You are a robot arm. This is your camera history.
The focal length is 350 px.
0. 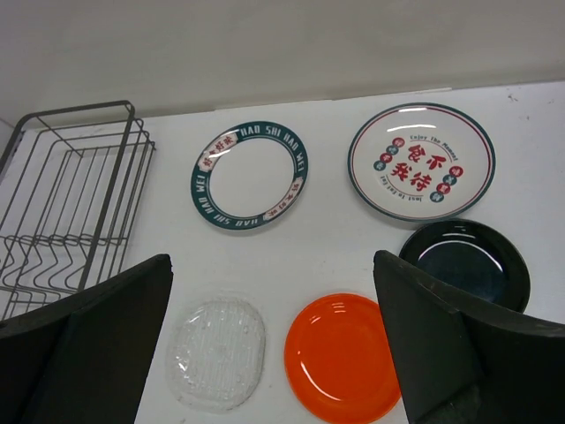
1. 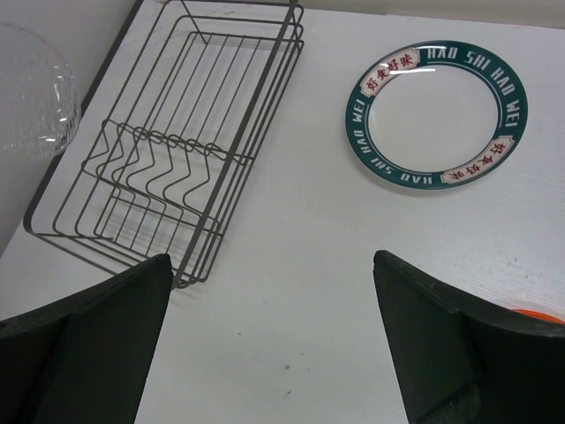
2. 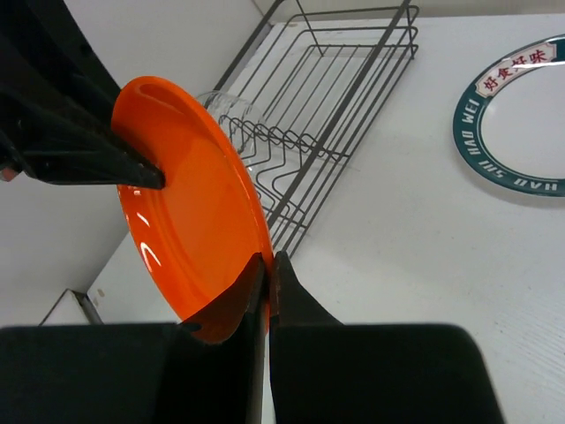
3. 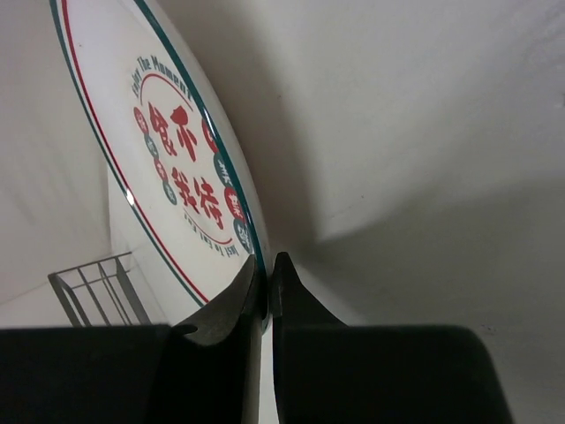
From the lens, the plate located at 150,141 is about 21.1 centimeters away.
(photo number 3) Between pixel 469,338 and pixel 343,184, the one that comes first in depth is pixel 469,338.
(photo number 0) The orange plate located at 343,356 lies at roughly 43.6 centimeters from the camera.
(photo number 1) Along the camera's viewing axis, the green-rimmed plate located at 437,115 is 42.1 centimeters out.
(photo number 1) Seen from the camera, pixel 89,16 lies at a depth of 64.4 centimeters.
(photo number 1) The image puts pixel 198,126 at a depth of 53.5 centimeters.
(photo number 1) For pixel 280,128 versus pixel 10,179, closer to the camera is pixel 280,128.
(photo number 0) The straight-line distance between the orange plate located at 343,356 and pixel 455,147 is 33.6 centimeters.
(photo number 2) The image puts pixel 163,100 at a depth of 16.5 centimeters.
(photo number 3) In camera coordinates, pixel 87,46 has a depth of 19.1 centimeters.
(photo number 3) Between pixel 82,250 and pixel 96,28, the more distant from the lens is pixel 82,250.
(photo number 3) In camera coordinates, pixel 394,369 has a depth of 3.1 centimeters.
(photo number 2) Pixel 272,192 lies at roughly 53.3 centimeters from the camera.
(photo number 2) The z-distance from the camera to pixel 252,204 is 13.3 centimeters.
